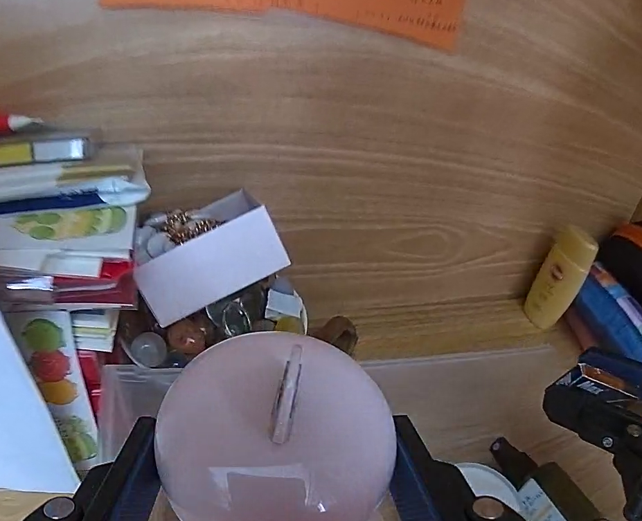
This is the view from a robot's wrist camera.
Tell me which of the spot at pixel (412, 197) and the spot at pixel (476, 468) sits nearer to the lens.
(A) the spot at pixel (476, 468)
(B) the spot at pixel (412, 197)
A

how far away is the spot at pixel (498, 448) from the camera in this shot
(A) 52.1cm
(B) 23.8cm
B

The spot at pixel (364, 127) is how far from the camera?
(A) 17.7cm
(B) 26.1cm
B

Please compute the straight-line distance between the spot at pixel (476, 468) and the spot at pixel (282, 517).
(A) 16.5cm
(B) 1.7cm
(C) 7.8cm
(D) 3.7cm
A

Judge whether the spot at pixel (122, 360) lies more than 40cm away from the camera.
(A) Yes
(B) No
B

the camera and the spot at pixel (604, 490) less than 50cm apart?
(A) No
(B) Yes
B

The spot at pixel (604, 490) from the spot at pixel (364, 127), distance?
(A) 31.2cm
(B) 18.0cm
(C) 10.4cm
A

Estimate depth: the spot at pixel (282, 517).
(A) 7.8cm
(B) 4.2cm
A

